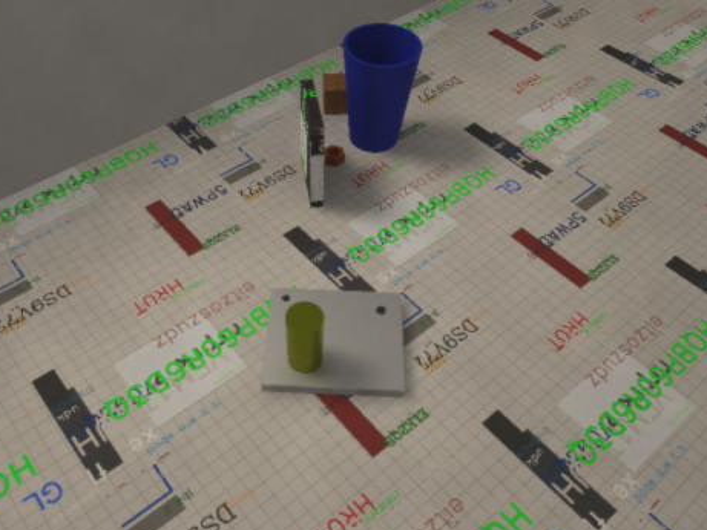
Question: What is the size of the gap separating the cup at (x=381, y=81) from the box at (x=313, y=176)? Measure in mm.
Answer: 36 mm

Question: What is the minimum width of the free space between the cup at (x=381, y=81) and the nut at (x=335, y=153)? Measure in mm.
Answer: 18 mm

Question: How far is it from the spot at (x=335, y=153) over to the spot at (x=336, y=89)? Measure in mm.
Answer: 71 mm

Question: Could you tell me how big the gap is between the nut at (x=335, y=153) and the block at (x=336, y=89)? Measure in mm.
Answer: 59 mm

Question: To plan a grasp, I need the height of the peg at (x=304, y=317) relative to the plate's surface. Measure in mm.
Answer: 54 mm

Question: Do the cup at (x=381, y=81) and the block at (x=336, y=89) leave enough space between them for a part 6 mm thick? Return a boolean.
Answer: true

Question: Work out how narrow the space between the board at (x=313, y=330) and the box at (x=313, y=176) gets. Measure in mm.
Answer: 101 mm

